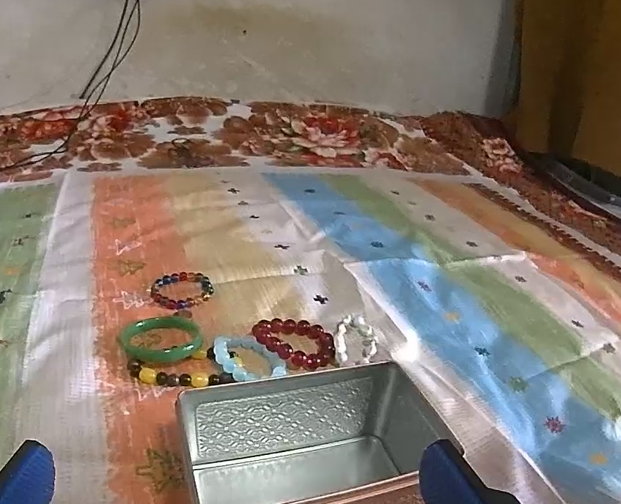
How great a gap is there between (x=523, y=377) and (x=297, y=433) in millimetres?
260

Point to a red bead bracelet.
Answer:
(294, 343)

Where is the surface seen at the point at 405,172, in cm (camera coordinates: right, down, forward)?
(23.0, -19.4, 106.6)

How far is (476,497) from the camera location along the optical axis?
0.081 m

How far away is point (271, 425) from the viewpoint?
270 mm

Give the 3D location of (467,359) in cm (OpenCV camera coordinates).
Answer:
(16.0, 10.1, 42.5)

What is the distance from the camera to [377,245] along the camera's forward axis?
63.3cm

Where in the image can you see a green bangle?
(160, 340)

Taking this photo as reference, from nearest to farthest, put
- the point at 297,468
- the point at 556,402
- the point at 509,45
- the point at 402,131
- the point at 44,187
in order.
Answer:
the point at 297,468 → the point at 556,402 → the point at 44,187 → the point at 402,131 → the point at 509,45

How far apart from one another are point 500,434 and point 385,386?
118mm

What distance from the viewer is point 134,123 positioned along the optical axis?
3.333ft

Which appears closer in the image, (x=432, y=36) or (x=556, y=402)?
(x=556, y=402)

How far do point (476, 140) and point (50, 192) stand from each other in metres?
1.130

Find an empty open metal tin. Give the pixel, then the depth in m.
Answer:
(365, 496), 0.189 m

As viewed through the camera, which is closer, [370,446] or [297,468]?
[297,468]

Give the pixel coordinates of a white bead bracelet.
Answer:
(357,338)

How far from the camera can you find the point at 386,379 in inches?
11.18

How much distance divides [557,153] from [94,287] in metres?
1.288

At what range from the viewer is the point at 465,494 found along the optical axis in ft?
0.276

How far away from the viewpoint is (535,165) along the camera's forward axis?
3.944 feet

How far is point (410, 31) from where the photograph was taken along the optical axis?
125.7 cm
